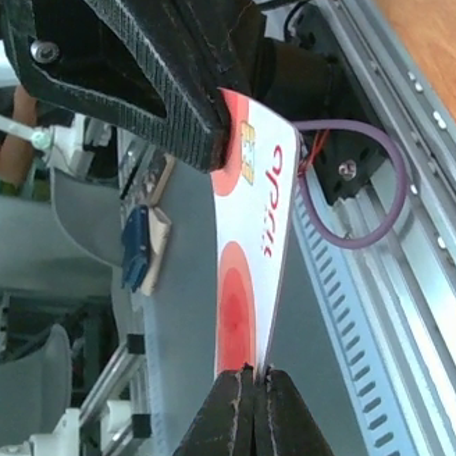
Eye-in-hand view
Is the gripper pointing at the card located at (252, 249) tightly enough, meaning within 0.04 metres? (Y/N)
Y
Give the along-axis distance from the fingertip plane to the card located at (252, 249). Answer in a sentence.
Only counting the approach direction, the card located at (252, 249) is forward of the fingertip plane by 0.015 metres.
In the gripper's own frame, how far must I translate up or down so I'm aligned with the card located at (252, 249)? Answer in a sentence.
The gripper's vertical error to the card located at (252, 249), expressed in its own frame, is 0.021 metres up.
